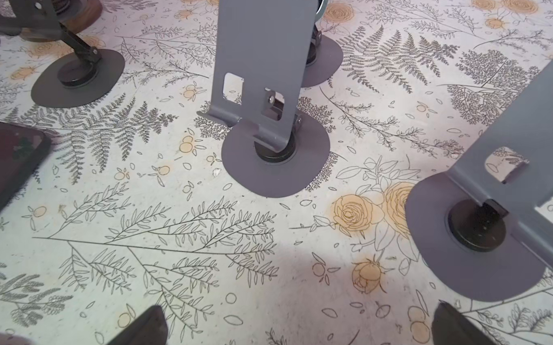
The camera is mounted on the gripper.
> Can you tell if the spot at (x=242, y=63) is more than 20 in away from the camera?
no
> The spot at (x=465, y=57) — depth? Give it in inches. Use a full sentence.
The depth of the spot at (x=465, y=57) is 10.1 in.
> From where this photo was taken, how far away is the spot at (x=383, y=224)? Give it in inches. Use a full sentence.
From the viewpoint of this photo, the spot at (x=383, y=224) is 7.1 in away.
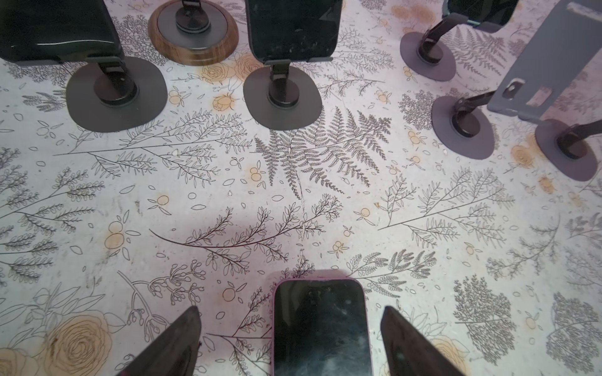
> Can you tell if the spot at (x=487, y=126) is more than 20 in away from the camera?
no
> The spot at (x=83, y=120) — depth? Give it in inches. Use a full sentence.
The depth of the spot at (x=83, y=120) is 7.3 in.
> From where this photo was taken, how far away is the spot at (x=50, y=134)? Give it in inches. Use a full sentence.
From the viewpoint of this photo, the spot at (x=50, y=134) is 7.0 in away.
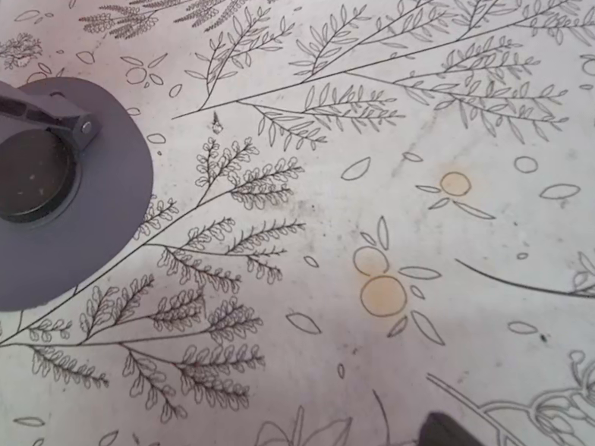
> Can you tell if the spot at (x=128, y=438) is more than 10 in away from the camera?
no
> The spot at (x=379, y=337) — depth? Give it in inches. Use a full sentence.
The depth of the spot at (x=379, y=337) is 6.3 in.
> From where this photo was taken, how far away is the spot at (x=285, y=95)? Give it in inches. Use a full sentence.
From the viewpoint of this photo, the spot at (x=285, y=95) is 7.4 in away.
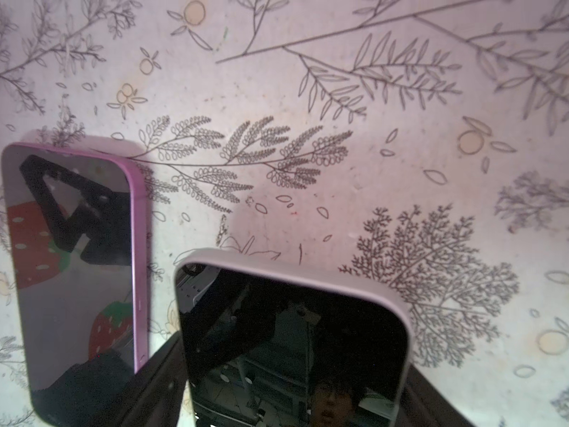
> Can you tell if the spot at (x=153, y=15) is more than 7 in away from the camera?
no
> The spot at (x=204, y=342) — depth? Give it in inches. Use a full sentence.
The depth of the spot at (x=204, y=342) is 3.5 in.
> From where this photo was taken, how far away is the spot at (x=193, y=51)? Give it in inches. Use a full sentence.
From the viewpoint of this photo, the spot at (x=193, y=51) is 3.6 in away.
